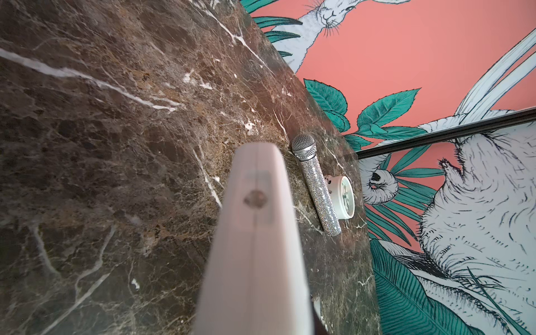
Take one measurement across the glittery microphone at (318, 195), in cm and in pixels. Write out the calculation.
True size: about 23.3 cm
Endpoints: (300, 134), (330, 235)
Size in the image = sqrt((330 - 300)^2 + (235 - 134)^2) = 105 px
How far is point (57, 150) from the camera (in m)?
0.14
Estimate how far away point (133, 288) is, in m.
0.16
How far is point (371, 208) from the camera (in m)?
0.85
